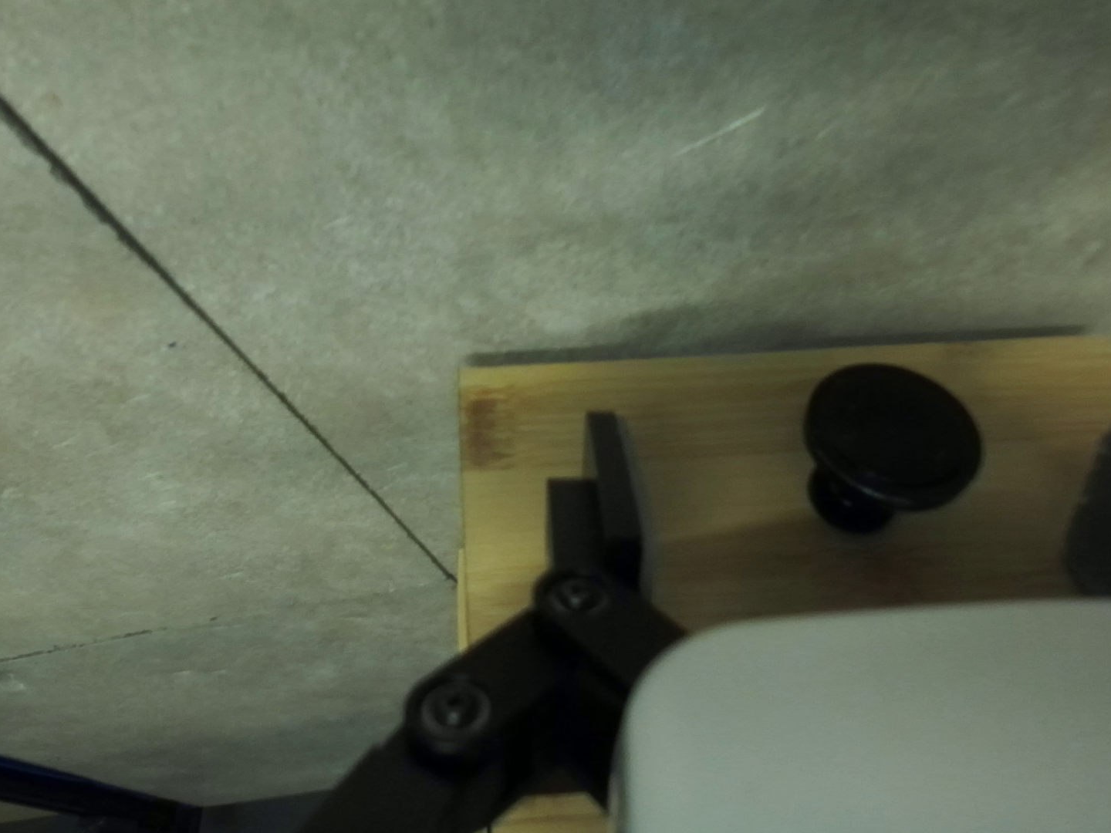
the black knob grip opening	3.1 cm
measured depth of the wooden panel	18.2 cm
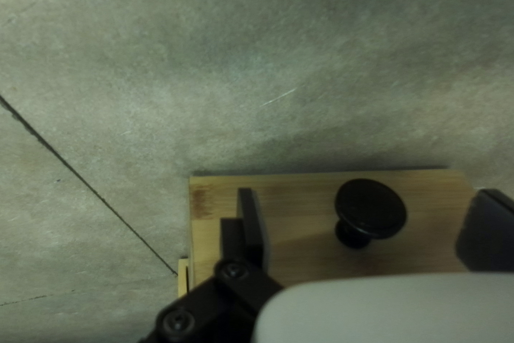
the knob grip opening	3.0 cm
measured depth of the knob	16.2 cm
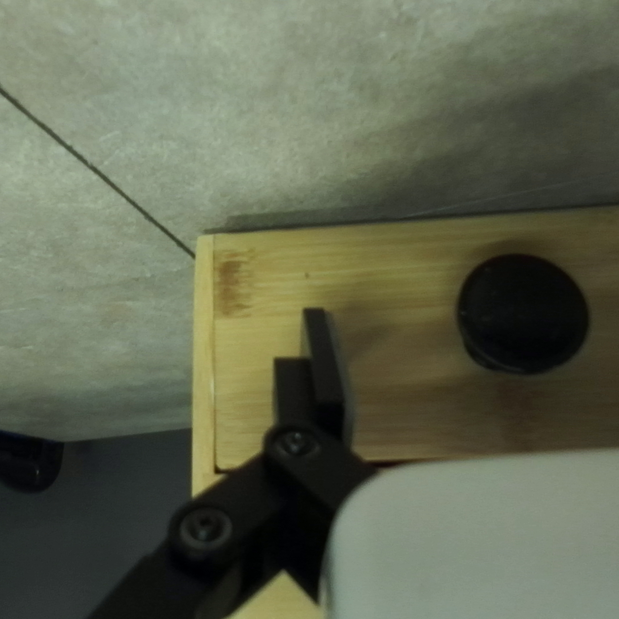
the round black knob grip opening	3.3 cm
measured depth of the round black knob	16.2 cm
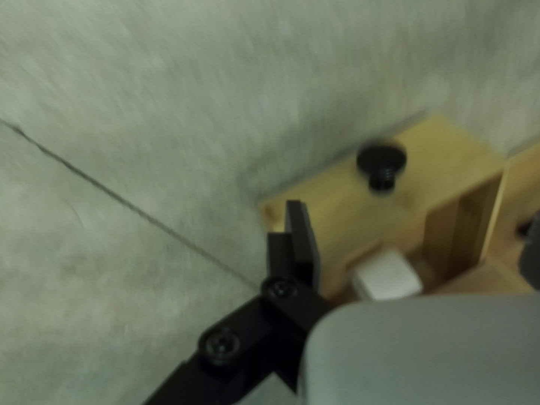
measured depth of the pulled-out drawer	26.9 cm
